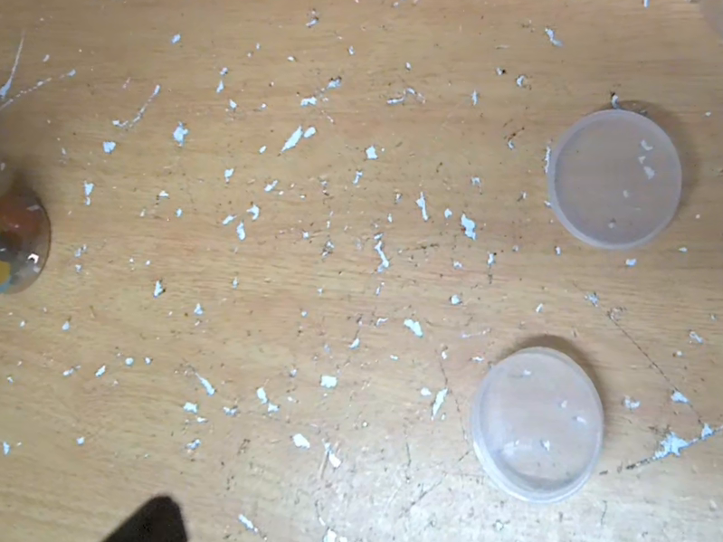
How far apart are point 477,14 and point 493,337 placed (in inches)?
5.53

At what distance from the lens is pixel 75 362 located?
379mm

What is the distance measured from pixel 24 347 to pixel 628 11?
1.221 ft

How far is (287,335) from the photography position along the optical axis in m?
0.317

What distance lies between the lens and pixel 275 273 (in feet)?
1.054

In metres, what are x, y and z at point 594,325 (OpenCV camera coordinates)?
(0.099, 0.021, 0.247)

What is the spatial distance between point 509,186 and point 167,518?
0.652 feet

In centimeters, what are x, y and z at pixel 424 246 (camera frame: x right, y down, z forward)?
(3.2, -1.1, 28.4)

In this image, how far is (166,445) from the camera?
34.8 centimetres

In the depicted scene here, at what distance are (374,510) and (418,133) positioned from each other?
0.162 meters

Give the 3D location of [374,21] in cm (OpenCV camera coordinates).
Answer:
(0.8, -11.8, 29.8)

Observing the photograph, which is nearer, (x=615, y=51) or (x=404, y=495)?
(x=615, y=51)

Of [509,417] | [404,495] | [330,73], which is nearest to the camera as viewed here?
[509,417]

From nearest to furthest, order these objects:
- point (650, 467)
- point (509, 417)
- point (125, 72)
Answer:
point (650, 467) < point (509, 417) < point (125, 72)

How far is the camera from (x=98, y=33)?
38.4 cm

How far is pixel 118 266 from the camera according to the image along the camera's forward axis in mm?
369

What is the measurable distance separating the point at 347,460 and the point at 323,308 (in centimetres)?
6.6

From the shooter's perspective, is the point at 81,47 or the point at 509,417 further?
the point at 81,47

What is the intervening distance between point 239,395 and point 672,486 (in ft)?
0.672

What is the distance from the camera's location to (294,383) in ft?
1.031

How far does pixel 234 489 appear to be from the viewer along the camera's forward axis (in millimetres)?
328

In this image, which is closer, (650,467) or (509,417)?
(650,467)

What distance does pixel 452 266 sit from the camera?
27.7cm
